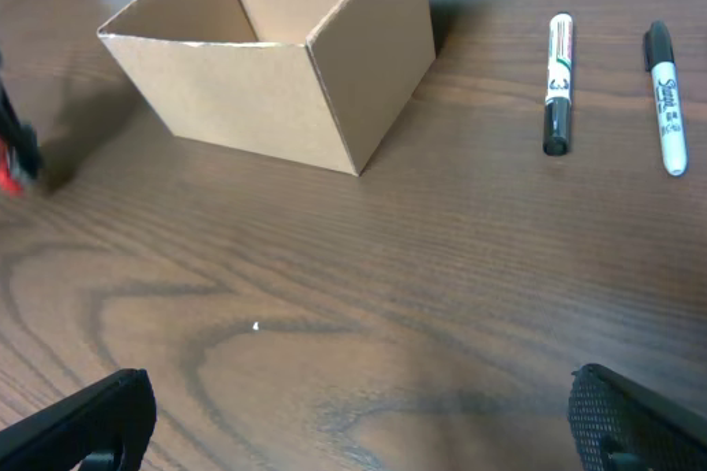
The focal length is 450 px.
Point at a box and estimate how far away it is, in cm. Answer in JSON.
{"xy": [276, 74], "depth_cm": 24.8}
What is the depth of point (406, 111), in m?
0.326
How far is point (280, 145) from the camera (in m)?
0.314
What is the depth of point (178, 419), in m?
0.228
